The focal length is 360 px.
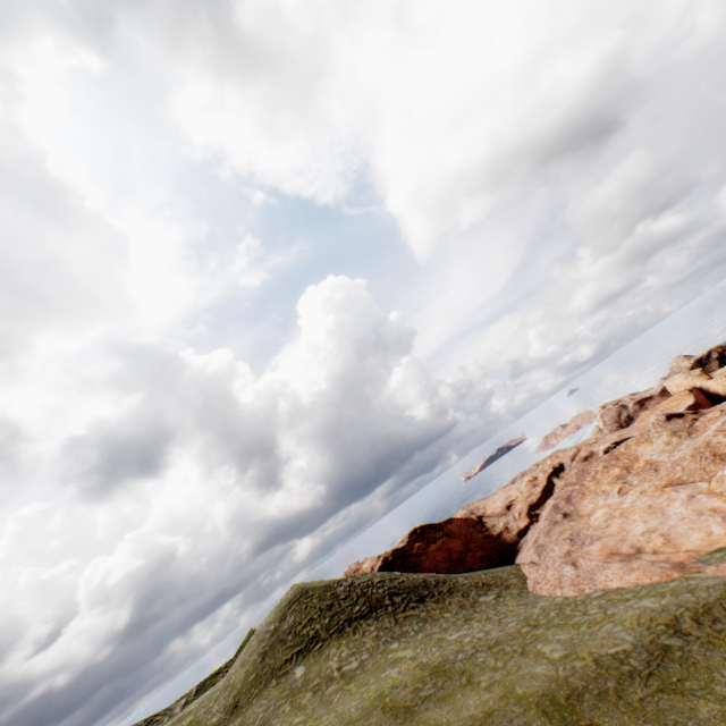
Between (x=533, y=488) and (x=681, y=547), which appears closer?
(x=681, y=547)

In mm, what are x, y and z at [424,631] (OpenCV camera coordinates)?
(4444, 19285, 26094)

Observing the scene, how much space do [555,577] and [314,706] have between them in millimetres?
18066

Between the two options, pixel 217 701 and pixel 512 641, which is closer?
pixel 512 641

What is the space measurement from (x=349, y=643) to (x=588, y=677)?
19079 millimetres

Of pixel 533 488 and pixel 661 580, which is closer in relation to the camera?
pixel 661 580

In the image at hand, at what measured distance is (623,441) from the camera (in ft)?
171

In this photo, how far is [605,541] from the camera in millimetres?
27453

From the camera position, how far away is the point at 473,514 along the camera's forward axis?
65.4m

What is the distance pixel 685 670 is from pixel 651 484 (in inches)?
1082

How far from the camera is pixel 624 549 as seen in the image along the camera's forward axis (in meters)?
25.3

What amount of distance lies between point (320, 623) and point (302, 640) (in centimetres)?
181

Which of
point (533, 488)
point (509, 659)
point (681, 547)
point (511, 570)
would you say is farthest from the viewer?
point (533, 488)

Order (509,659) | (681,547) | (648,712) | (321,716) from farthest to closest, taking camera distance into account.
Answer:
(681,547), (321,716), (509,659), (648,712)

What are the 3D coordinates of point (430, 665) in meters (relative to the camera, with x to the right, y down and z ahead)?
(3.62, 16.21, 19.47)

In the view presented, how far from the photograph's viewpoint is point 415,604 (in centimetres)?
3012

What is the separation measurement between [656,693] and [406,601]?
21979 millimetres

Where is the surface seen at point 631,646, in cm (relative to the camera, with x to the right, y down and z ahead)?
(1039, 1096, 1405)

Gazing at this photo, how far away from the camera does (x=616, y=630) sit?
15.3 m

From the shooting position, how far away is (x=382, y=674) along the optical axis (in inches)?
836

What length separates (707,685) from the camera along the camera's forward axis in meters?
11.2

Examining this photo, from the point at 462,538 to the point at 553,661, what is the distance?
36.4m

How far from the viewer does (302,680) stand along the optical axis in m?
25.0
